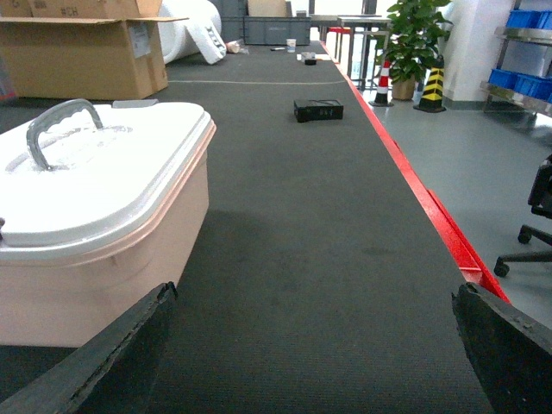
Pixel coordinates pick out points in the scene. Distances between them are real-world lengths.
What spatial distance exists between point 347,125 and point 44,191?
825mm

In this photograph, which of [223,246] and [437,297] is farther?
[223,246]

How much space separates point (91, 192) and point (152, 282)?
99 millimetres

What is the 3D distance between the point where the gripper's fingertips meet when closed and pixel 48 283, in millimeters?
247

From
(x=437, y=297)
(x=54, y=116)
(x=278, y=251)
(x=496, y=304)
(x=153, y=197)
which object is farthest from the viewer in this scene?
(x=278, y=251)

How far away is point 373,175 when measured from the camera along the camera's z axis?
68.7 cm

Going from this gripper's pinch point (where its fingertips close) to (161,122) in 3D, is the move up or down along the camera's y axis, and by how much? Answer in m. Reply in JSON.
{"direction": "up", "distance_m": 0.135}

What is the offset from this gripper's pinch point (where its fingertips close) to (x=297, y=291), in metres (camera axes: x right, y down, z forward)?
(0.011, 0.068, 0.305)

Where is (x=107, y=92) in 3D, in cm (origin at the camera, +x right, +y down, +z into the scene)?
(-60.5, -42.6, 119.3)

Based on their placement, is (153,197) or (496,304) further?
(153,197)

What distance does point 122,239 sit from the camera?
0.246 meters

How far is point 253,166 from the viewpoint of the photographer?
0.728m

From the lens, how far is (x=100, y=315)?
0.289m

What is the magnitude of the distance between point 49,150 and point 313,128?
700 millimetres

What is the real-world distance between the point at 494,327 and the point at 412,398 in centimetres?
27.0

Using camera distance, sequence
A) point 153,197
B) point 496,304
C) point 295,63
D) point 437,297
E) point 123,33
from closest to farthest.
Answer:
point 496,304 < point 153,197 < point 437,297 < point 123,33 < point 295,63

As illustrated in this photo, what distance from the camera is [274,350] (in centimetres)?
34.3

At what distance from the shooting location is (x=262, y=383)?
31.7 cm

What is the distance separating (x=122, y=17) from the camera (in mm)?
1162

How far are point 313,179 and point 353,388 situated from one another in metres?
0.424

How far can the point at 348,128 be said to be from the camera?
0.948m

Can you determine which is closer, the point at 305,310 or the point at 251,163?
the point at 305,310

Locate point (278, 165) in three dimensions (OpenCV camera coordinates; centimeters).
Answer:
(-0.7, -10.6, 73.4)

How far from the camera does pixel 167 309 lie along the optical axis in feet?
0.322

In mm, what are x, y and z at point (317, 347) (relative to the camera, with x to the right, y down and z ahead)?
(37, 133, 345)

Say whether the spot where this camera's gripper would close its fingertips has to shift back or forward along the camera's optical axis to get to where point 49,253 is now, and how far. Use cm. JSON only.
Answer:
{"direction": "forward", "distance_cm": 12.7}

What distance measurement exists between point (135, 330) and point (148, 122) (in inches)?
15.52
